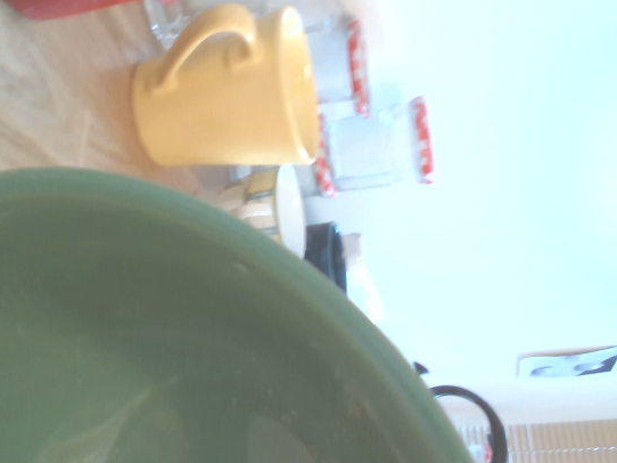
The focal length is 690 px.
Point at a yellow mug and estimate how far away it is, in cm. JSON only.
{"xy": [230, 99], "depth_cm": 43.1}
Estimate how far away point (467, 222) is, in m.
0.861
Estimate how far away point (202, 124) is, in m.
0.449
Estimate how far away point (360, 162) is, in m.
0.731
